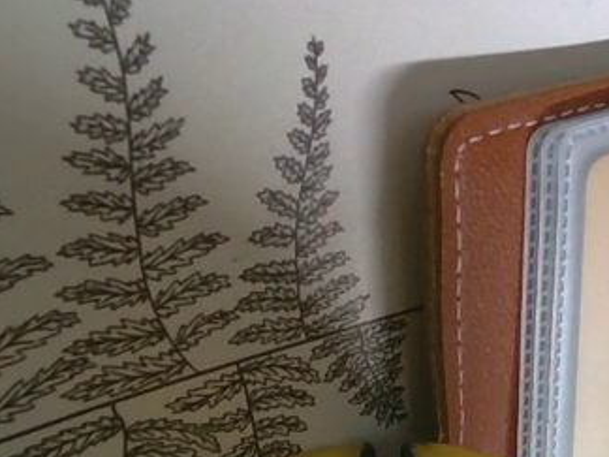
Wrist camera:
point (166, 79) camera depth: 6.8 centimeters
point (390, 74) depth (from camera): 7.9 centimeters
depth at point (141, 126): 6.8 centimeters
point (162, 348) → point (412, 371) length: 3.4 centimeters
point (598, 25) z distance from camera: 9.1 centimeters
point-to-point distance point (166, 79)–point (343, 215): 2.5 centimeters
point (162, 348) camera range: 7.6 centimeters
